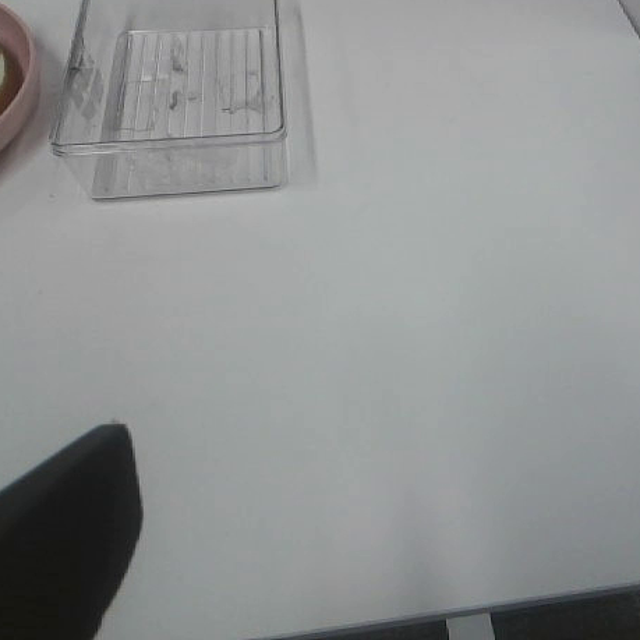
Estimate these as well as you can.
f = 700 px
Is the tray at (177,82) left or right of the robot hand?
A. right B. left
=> B. left
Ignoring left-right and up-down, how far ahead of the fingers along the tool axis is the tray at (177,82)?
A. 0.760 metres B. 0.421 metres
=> B. 0.421 metres
